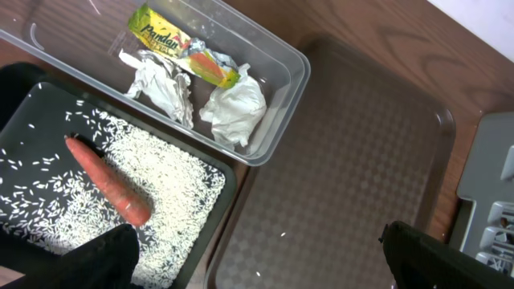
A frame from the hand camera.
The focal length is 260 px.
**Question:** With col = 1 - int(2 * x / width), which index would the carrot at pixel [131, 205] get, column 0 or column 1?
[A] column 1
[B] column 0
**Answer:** A

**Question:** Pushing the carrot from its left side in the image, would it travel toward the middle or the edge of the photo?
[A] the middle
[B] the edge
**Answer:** A

